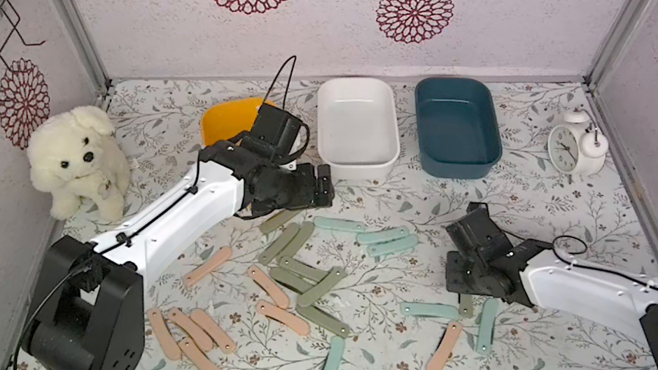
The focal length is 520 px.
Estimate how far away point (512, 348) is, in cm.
85.0
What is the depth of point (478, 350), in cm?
84.7
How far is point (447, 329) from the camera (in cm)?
86.6
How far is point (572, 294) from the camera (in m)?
0.58
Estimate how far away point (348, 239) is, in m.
0.97
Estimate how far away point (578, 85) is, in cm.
123.9
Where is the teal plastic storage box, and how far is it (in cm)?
(456, 115), 121.3 cm
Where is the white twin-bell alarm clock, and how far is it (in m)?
(570, 148), 1.033 m
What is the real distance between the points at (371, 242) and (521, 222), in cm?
29.5
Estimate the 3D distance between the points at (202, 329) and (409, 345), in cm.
34.2
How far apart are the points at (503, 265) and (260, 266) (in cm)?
44.9
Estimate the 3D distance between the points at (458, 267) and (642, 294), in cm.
35.1
